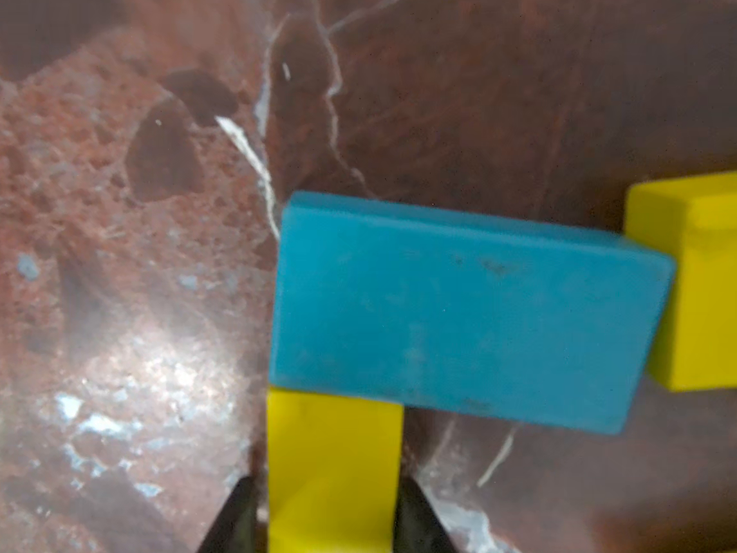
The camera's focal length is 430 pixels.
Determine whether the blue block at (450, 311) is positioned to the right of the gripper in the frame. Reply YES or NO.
YES

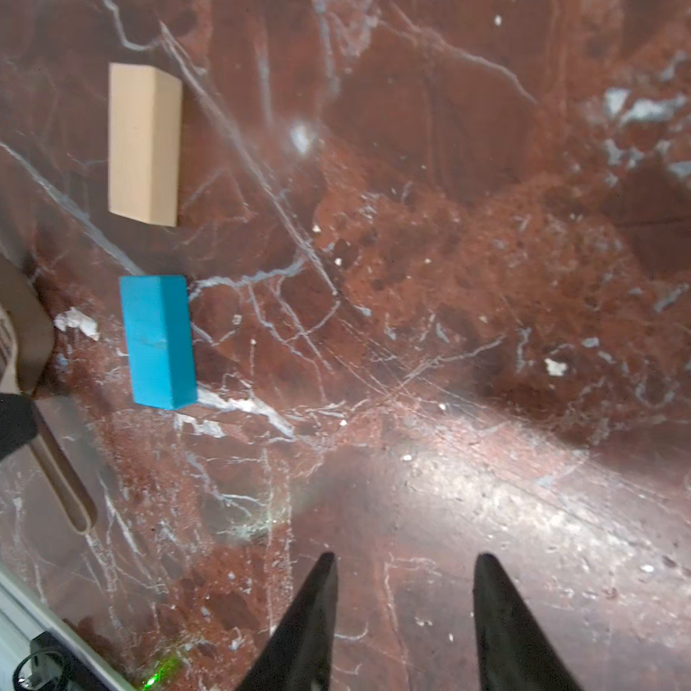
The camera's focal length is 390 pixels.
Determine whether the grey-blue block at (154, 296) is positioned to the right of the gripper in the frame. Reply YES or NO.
NO

